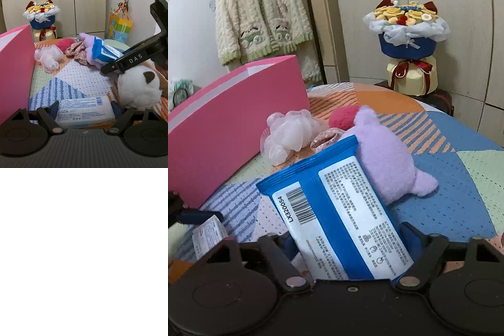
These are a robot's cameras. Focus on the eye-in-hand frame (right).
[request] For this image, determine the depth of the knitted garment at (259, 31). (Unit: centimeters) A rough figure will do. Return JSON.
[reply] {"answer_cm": 78}
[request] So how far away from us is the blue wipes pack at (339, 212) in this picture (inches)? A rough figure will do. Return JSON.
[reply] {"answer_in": 4}
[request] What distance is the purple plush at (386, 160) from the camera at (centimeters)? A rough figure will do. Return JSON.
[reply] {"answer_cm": 15}
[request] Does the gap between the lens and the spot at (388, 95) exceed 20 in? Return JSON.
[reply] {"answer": false}
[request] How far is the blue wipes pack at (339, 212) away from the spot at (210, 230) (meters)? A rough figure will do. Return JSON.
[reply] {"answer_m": 0.15}
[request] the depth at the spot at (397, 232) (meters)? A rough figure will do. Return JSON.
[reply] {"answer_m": 0.11}
